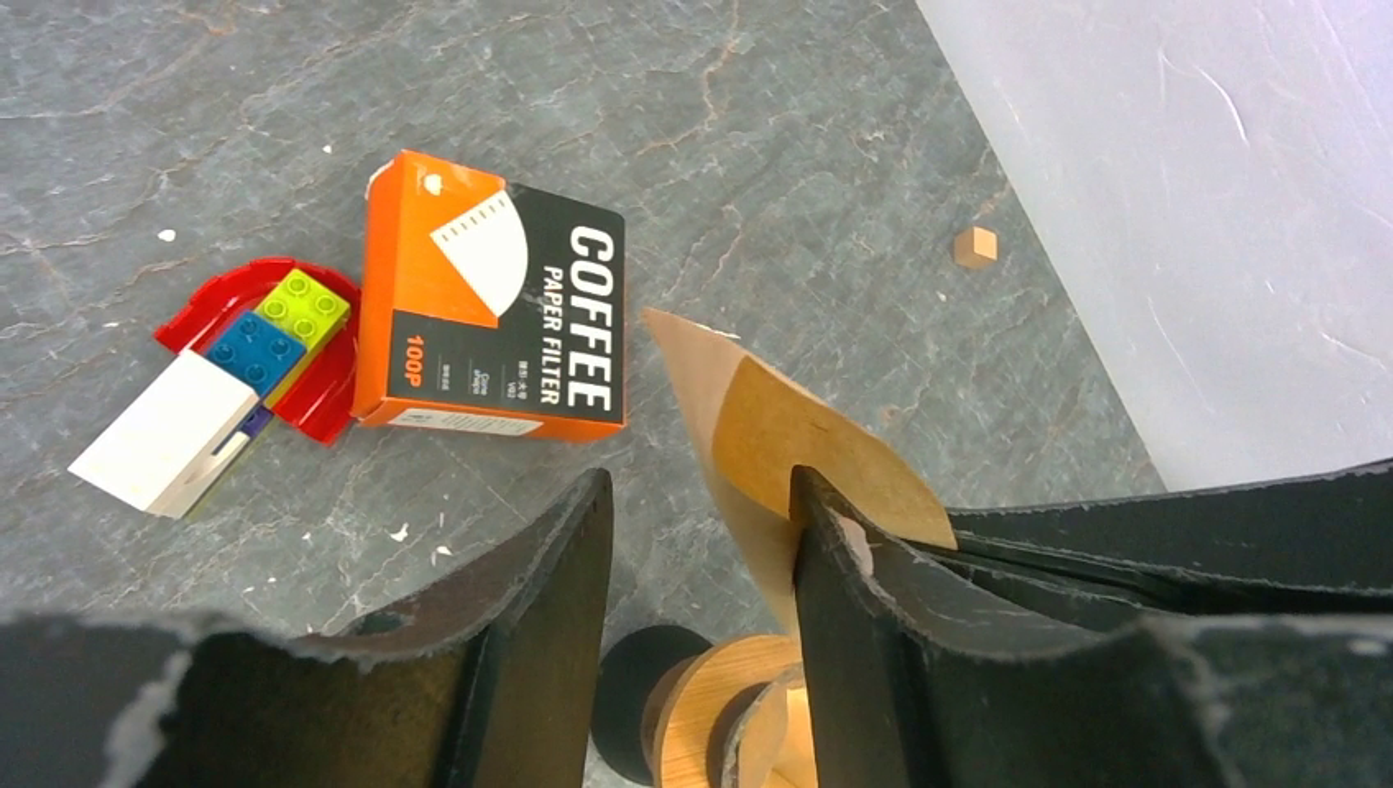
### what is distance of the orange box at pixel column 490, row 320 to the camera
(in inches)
About 14.5 inches

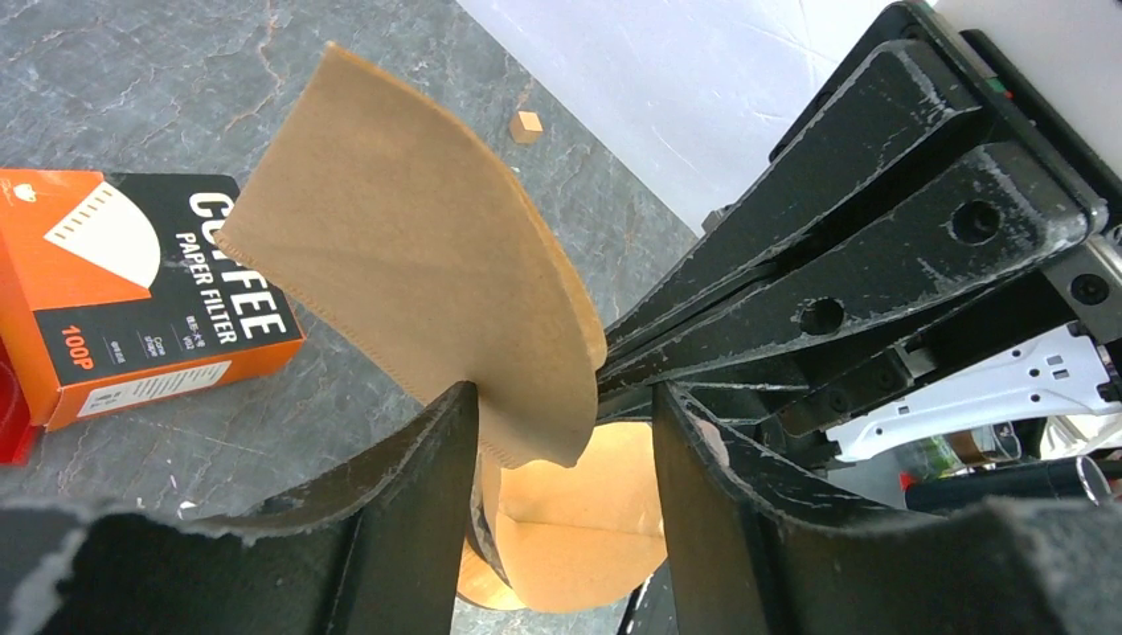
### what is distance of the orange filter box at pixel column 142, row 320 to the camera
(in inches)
About 12.6 inches

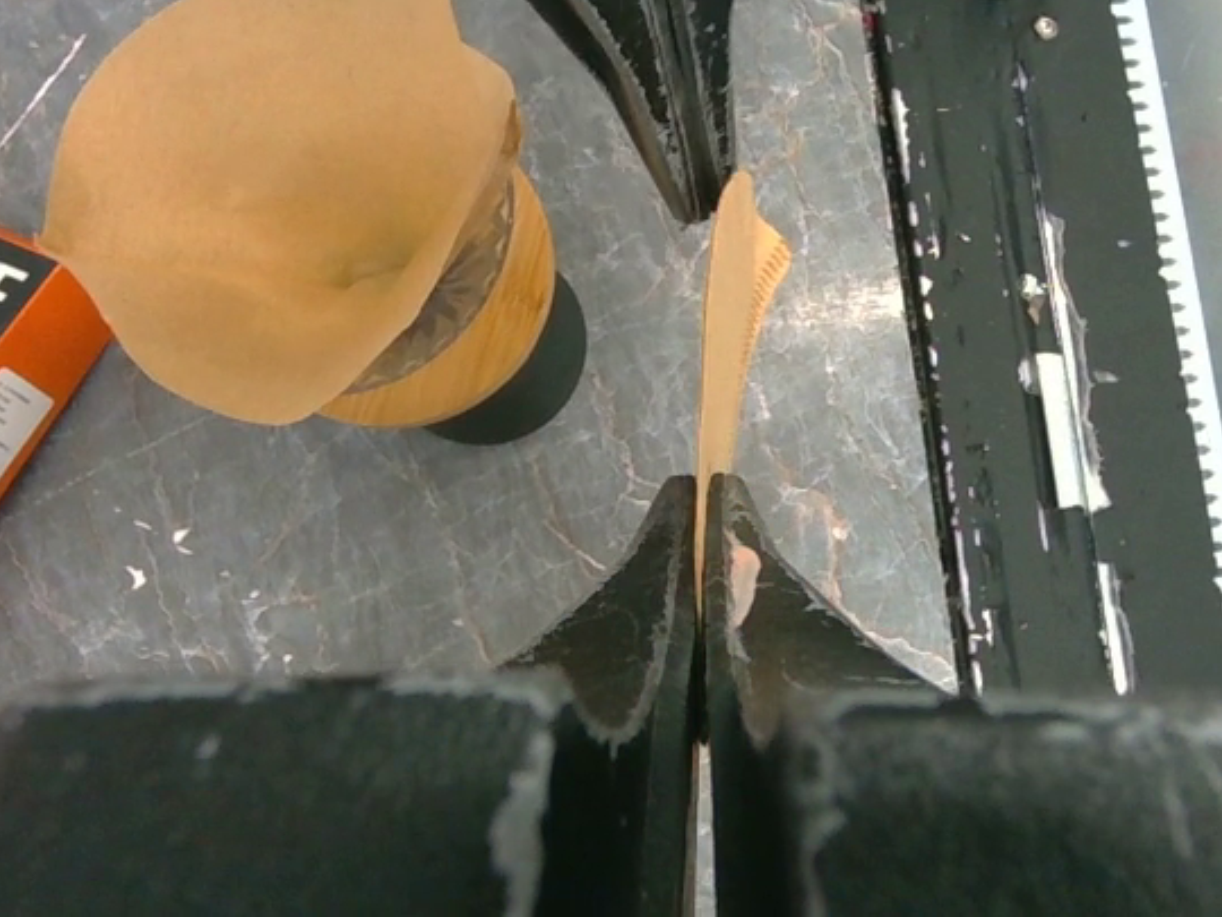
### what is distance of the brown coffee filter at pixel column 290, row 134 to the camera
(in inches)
About 10.2 inches

